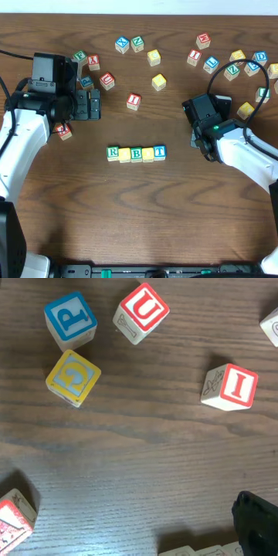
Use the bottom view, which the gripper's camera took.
Relative to my fingers, the red cube at pixel <9, 521> is on my left.
The along-axis distance from the fingertips to the red cube at pixel <9, 521> works out to 5 cm.
